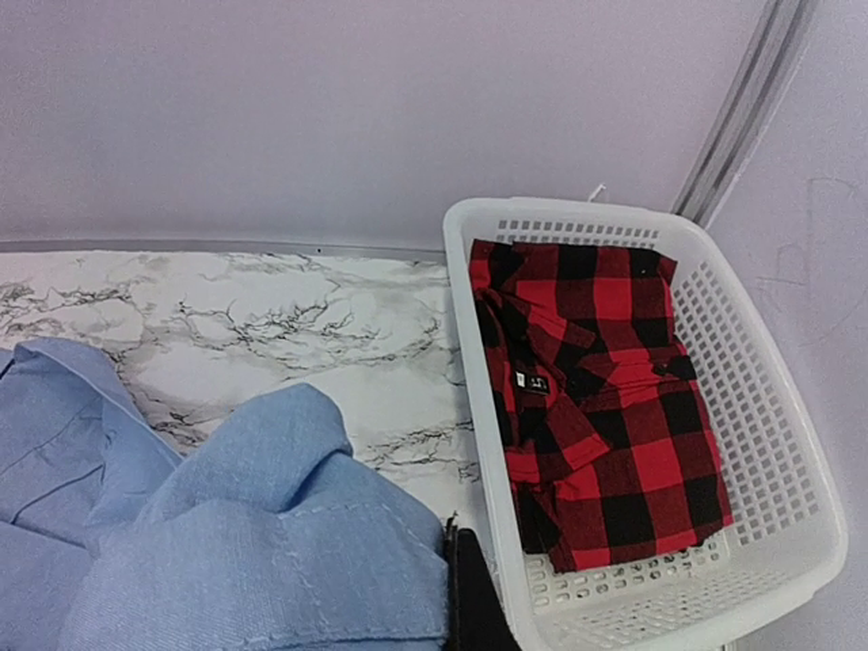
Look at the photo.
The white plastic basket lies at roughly 25.0cm from the camera.
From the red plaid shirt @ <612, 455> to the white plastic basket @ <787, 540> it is 16.3cm.
